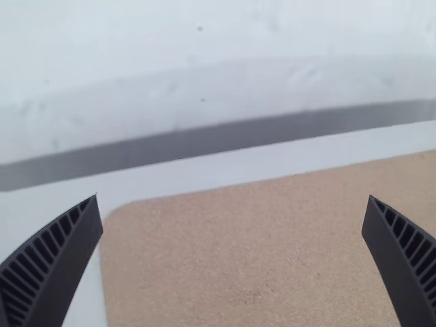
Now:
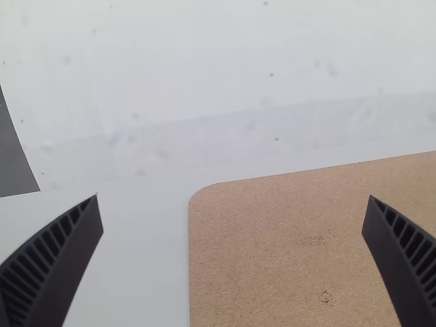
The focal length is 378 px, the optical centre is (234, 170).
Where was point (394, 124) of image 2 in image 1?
[340, 85]
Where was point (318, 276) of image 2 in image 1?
out of view
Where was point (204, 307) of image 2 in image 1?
out of view
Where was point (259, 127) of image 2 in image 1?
[182, 88]
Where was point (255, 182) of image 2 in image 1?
[176, 204]
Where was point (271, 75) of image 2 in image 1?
[199, 32]
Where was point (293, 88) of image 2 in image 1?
[224, 46]
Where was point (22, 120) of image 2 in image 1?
out of view
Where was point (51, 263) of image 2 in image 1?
on the gripper
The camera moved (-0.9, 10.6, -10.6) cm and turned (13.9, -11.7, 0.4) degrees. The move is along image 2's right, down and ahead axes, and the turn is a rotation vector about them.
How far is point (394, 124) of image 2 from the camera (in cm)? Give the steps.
Same point in image 1: (340, 85)
Lens distortion: too large to triangulate
Depth by eye ≈ 80.5 cm
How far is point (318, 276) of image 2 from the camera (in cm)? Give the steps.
Same point in image 1: out of view, so can't triangulate
Depth by eye ≈ 33.0 cm
